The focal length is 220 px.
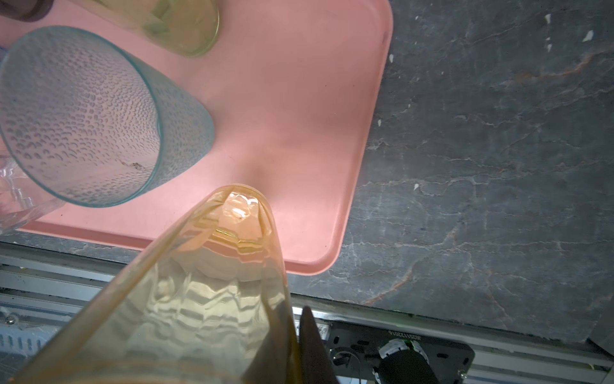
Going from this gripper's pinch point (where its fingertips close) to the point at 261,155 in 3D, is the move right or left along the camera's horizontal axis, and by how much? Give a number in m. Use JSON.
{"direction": "left", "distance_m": 0.032}

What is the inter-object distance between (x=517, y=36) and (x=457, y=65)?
0.059m

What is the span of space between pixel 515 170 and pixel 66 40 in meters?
0.380

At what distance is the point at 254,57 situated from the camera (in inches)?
7.99

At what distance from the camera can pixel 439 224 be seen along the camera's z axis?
25.1cm

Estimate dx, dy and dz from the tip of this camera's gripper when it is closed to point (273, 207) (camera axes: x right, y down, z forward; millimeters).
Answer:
(-21, -34, 143)

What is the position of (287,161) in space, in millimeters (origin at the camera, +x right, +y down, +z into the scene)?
(-7, -30, 226)

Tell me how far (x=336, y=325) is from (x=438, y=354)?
0.138 meters

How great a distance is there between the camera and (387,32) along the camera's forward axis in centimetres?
19.2

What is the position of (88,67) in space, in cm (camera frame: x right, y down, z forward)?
(-11.6, -6.7, 12.2)

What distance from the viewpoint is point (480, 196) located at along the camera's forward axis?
0.245 metres

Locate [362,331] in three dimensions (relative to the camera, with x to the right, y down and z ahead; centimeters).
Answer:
(8.7, 16.4, 27.0)

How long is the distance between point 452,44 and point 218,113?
0.237 m

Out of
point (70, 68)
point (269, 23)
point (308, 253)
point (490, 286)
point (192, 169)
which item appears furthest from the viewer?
point (490, 286)

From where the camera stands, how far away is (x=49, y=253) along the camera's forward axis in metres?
0.249

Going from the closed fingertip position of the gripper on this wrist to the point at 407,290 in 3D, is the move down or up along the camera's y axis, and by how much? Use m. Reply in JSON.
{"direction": "down", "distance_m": 0.065}

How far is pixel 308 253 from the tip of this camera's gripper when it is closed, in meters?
0.158

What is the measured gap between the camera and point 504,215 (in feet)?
0.823

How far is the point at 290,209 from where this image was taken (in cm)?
23.8

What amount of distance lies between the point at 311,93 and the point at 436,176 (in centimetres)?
16.2

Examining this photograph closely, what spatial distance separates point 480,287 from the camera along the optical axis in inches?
10.72

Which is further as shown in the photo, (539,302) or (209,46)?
(539,302)

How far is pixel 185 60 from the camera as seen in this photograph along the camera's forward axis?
7.97 inches

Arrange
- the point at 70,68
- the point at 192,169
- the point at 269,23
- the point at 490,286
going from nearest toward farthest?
the point at 70,68
the point at 269,23
the point at 192,169
the point at 490,286

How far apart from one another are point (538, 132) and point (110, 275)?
1.631 ft

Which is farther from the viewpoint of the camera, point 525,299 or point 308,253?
point 525,299

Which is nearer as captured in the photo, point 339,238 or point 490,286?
point 339,238
